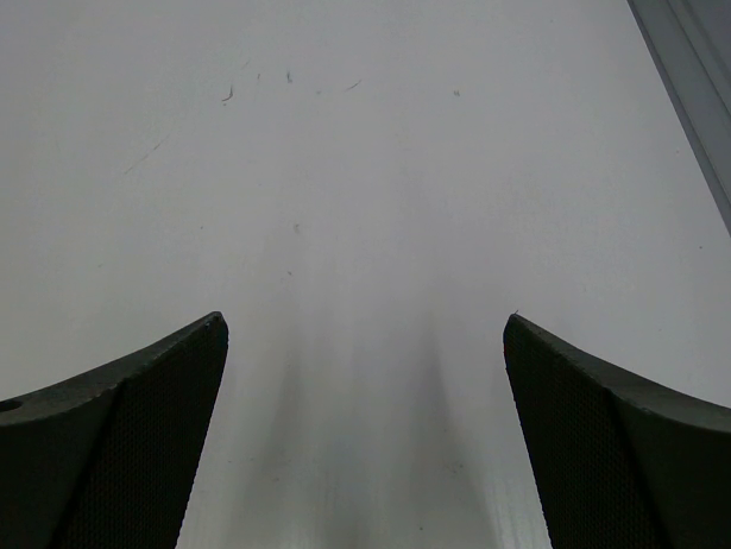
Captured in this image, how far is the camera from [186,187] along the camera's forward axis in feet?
0.876

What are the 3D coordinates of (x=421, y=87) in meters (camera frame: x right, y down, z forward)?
(0.037, -0.123, 0.304)

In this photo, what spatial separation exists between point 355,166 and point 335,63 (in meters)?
0.095

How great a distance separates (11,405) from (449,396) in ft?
0.538

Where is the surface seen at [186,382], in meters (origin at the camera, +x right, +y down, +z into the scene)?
(-0.047, 0.028, 0.121)

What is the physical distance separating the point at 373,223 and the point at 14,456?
200 mm

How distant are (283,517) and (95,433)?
0.124 metres

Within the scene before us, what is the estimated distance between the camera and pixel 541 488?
11.8 cm

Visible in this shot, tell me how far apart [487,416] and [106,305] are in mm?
191

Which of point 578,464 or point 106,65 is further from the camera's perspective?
point 106,65

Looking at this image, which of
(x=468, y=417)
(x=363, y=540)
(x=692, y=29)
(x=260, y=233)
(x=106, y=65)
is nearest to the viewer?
(x=363, y=540)

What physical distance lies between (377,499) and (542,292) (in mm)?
124

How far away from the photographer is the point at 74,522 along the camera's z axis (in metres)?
0.079

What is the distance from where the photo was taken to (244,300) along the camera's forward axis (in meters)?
0.232

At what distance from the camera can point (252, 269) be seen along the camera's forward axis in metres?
0.240

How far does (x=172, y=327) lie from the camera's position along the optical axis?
0.226 metres

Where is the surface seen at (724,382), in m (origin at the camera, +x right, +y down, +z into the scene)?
(0.164, 0.049, 0.208)

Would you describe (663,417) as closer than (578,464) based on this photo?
Yes

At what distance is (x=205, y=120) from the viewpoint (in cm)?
29.2

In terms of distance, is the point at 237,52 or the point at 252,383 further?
the point at 237,52

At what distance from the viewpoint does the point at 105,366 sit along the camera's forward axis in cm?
10.4

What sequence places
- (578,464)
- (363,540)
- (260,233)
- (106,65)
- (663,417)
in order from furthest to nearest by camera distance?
(106,65)
(260,233)
(363,540)
(578,464)
(663,417)

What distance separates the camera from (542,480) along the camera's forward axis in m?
0.117
